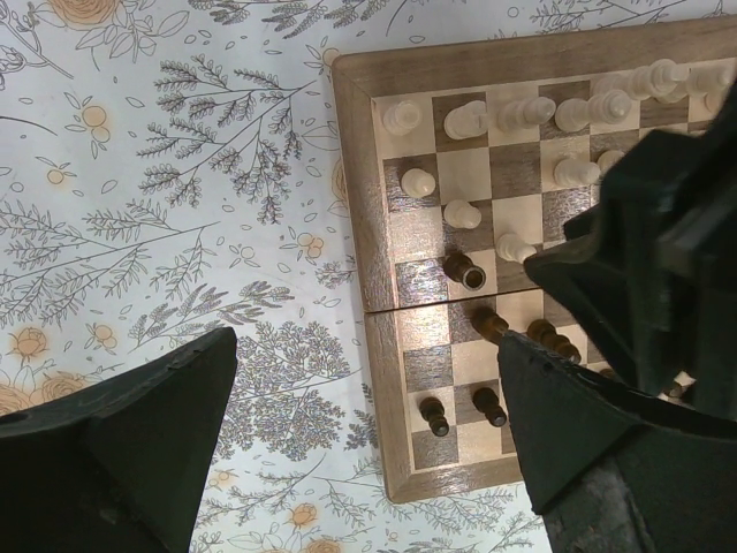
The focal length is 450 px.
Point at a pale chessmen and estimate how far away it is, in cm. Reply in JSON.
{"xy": [523, 114], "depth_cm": 22.3}
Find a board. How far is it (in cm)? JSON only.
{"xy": [426, 350], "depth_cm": 28.3}
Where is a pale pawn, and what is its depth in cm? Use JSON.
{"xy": [462, 216], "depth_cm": 24.8}
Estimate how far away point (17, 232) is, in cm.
26.4
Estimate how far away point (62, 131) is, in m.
0.253
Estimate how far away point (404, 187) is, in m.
0.251
